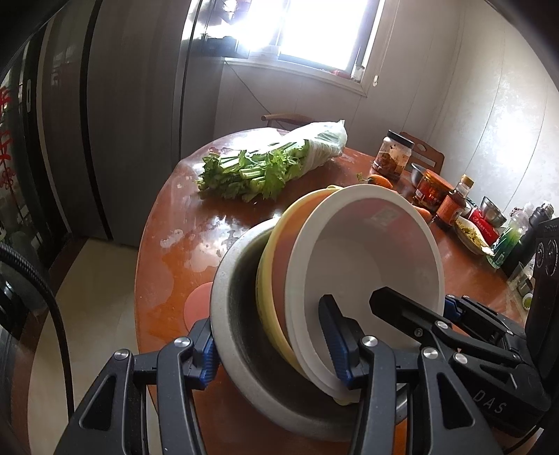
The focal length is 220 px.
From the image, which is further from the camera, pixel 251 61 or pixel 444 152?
pixel 444 152

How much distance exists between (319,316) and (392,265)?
62 millimetres

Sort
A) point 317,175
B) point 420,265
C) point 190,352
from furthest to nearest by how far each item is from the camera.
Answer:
point 317,175, point 420,265, point 190,352

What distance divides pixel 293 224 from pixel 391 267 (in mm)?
79

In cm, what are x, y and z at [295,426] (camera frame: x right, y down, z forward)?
(0.7, 7.1, 6.1)

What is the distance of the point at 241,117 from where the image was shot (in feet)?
3.820

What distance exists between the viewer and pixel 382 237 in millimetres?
126

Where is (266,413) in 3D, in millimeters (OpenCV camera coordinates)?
(-4, 65, 64)

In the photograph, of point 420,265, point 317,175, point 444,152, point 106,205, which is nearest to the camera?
point 420,265

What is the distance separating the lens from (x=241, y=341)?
0.084m

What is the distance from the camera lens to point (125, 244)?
1.028 meters

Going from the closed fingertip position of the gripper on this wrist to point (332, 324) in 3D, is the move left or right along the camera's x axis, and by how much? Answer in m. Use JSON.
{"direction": "right", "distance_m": 0.026}

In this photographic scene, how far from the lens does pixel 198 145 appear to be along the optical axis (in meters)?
0.985

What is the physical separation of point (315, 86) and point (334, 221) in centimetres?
135.1

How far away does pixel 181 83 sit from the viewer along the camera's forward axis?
0.544 m

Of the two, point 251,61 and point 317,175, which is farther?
point 251,61

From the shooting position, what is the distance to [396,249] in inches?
4.91

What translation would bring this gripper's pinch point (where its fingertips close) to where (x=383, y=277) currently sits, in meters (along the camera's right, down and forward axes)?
(0.072, -0.012, 0.002)

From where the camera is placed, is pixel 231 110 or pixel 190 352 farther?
pixel 231 110

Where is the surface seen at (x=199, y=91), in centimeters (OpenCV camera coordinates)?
(-34.8, -68.4, 73.0)

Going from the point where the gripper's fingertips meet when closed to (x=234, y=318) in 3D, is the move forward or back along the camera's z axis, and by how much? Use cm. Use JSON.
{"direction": "back", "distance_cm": 4.4}

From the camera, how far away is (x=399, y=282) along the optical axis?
126 mm

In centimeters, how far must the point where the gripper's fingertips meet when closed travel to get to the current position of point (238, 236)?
12.9

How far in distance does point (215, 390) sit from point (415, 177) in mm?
739

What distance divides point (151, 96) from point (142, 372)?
0.829 meters

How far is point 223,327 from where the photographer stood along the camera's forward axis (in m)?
0.082

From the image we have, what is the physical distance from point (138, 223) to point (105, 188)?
25.8 centimetres
